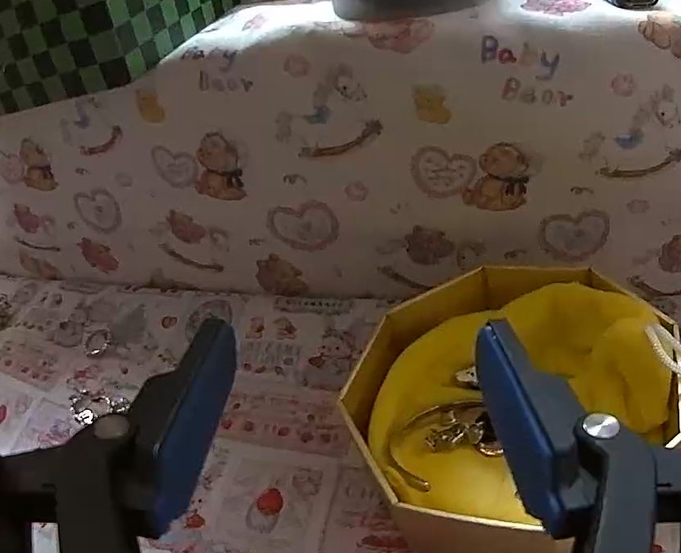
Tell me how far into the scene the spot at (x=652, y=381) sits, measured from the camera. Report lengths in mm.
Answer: About 143 mm from the camera.
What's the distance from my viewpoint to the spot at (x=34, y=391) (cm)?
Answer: The camera is 24.7 cm from the spot at (x=34, y=391).
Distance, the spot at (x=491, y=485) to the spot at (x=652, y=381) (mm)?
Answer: roughly 64 mm
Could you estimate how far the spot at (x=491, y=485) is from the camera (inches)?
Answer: Estimated at 5.7 in.
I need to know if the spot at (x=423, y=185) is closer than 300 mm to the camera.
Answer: Yep
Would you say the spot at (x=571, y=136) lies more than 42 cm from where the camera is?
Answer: Nope
